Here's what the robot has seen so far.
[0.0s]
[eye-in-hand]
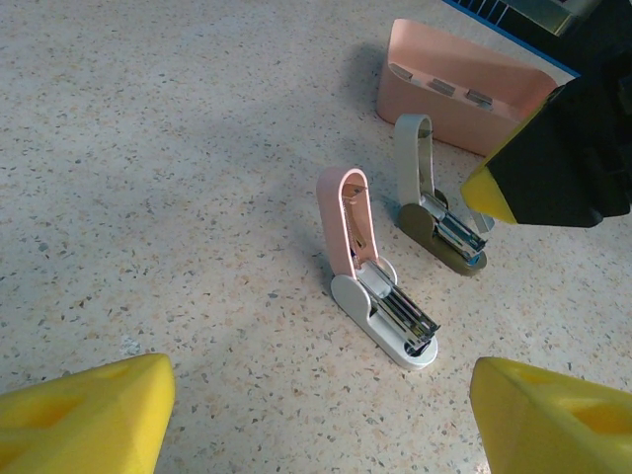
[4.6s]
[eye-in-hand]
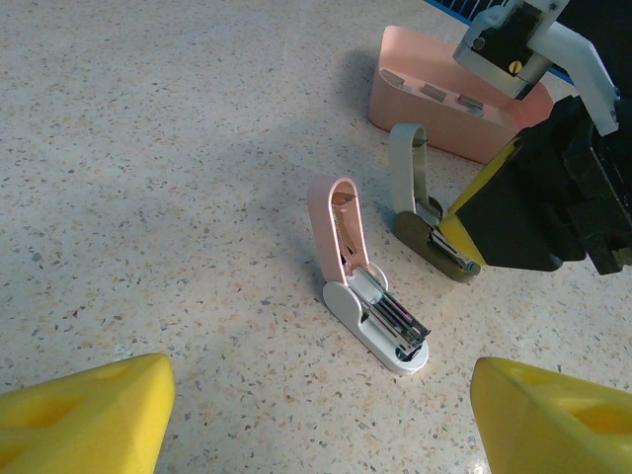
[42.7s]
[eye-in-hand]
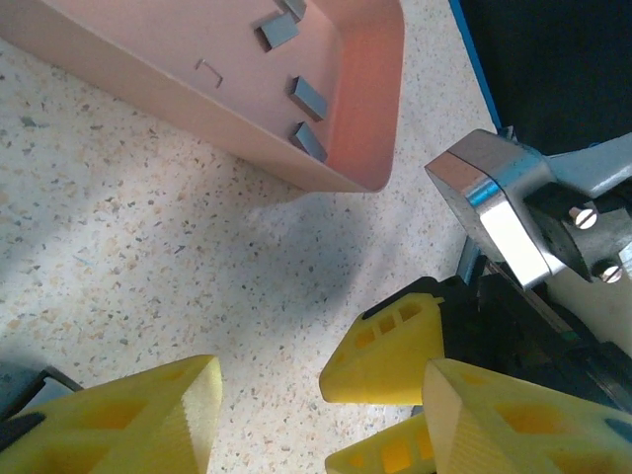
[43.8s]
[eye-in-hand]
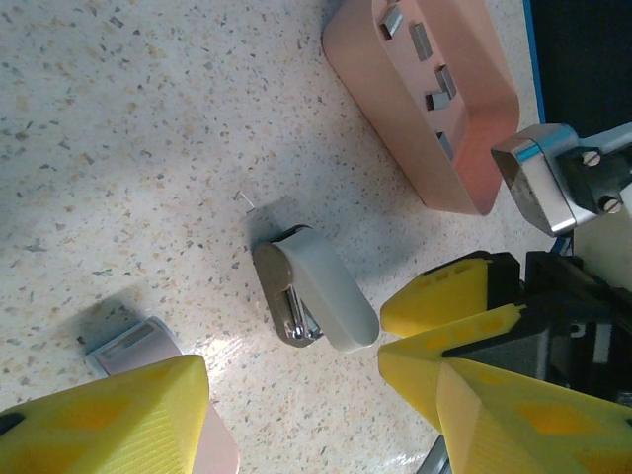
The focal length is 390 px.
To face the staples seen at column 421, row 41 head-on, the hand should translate 74mm right and 73mm up.
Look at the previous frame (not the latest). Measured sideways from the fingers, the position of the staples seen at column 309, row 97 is 8mm left.
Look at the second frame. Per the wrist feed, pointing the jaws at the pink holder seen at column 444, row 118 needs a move up.
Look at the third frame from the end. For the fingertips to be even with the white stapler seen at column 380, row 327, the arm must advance 92mm.
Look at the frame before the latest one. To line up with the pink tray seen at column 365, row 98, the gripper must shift right.
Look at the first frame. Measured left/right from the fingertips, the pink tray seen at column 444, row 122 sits 104mm right.
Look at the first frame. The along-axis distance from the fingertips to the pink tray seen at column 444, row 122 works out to 271mm.
